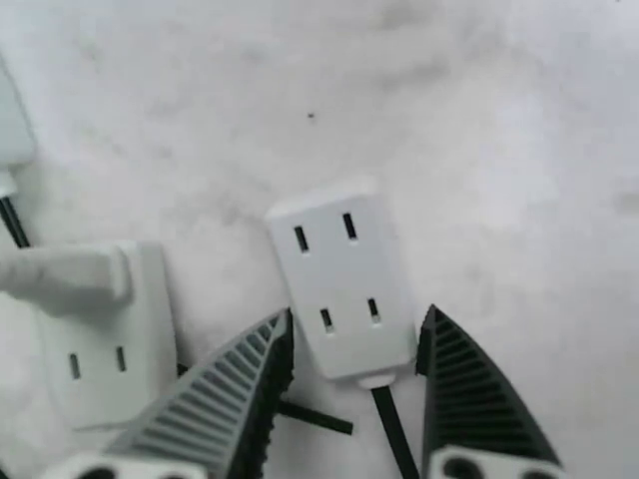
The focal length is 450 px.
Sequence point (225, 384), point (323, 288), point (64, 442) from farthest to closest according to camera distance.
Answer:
point (64, 442) > point (323, 288) > point (225, 384)

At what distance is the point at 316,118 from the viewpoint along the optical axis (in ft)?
0.405

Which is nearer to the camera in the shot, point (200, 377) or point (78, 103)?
point (200, 377)

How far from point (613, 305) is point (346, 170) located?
83mm

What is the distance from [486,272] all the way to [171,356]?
95 mm

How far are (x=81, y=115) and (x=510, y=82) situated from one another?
0.395ft

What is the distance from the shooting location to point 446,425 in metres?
0.087

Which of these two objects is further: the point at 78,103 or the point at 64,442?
the point at 64,442

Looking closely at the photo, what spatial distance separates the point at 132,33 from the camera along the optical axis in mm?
126

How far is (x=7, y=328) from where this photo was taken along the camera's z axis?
0.497ft

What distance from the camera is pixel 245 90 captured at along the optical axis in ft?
0.411

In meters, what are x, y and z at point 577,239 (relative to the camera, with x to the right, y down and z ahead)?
(0.070, 0.000, 0.123)

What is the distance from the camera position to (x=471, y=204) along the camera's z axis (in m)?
0.124

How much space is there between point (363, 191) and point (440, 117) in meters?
0.031

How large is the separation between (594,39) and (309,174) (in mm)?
80

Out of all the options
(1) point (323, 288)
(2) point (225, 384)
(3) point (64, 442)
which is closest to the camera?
(2) point (225, 384)

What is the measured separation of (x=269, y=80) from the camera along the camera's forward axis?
0.406 ft

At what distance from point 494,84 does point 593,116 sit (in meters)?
0.026

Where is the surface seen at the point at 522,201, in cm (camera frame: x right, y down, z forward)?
(5.5, -1.0, 12.3)

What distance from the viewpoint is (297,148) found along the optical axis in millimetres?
126

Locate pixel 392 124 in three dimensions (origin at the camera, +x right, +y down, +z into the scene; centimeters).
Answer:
(2.0, -3.1, 12.3)

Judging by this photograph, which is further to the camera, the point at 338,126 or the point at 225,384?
the point at 338,126

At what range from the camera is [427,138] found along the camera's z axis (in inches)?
4.81
